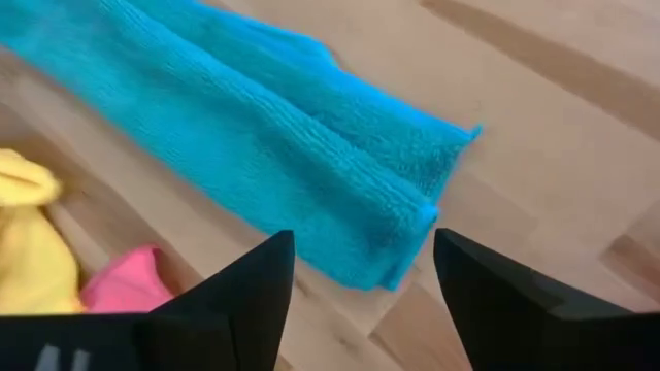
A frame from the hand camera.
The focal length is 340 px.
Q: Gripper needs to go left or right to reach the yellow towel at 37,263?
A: left
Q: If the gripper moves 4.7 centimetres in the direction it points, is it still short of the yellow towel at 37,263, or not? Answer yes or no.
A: yes
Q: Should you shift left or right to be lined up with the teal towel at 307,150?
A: left
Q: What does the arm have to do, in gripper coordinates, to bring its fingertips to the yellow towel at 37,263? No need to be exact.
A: left by 22 centimetres, down by 8 centimetres, forward by 11 centimetres
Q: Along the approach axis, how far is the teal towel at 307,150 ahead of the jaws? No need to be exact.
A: about 6 centimetres
